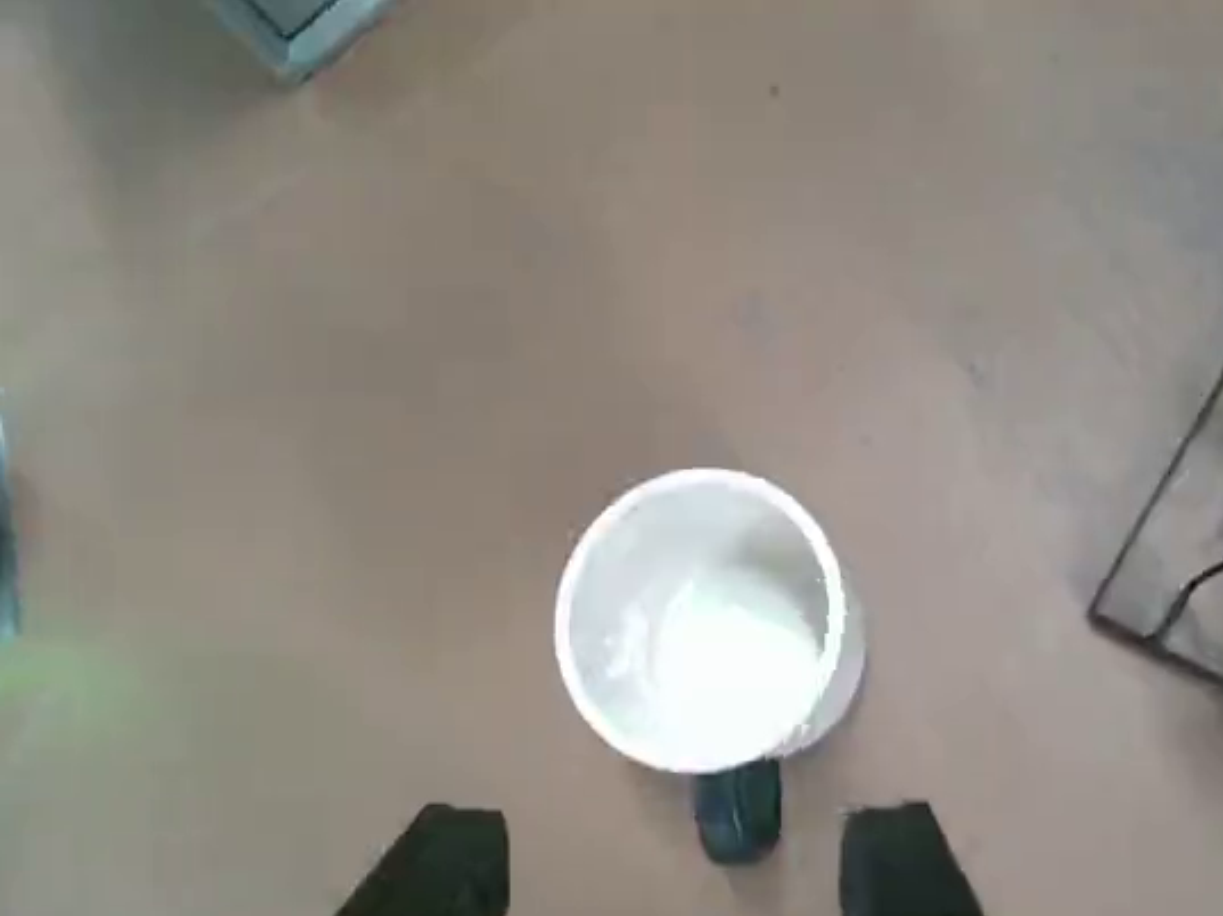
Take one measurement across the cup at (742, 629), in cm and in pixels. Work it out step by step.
True size ≈ 8.9 cm
Endpoints: (614, 747), (831, 549)
Apparent size = sqrt((831 - 614)^2 + (747 - 549)^2) = 294 px
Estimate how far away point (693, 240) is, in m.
0.41
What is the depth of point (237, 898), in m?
0.39
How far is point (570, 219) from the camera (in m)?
0.43
